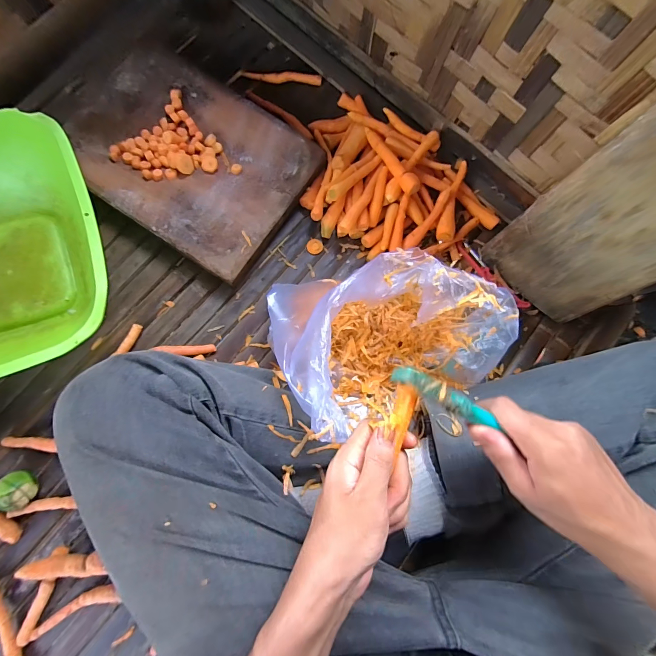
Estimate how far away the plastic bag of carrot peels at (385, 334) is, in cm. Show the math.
Edge pixels: (270, 336), (517, 336)
Real size: about 26.2 cm
Size in pixels = 517 - 270 = 247 px
Focal length: about 340 px
Distance from the camera = focal length * real size / size in pixels = 340 * 26.2 / 247 = 36.1 cm
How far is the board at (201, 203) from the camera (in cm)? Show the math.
Edge pixels: (67, 86), (277, 227)
Real size: about 34.1 cm
Size in pixels = sqrt((277 - 67)^2 + (227 - 86)^2) = 253 px
Distance from the camera = focal length * real size / size in pixels = 340 * 34.1 / 253 = 45.8 cm
